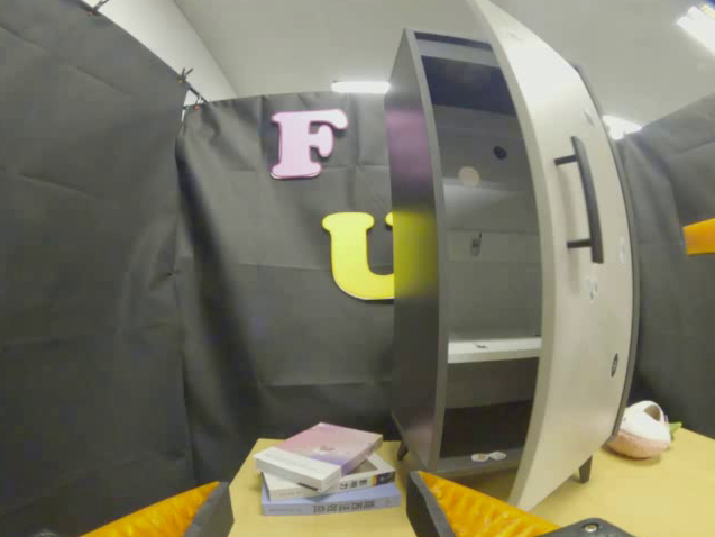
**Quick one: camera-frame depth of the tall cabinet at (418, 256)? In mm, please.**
Estimated at 634 mm.

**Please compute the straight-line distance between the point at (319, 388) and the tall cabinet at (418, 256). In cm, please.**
That's roughly 69.7 cm.

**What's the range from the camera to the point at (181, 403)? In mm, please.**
Estimated at 998 mm.

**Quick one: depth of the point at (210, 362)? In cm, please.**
108.1 cm, roughly.

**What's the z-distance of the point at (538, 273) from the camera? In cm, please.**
The point at (538, 273) sits about 87.4 cm away.

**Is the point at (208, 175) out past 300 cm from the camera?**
No

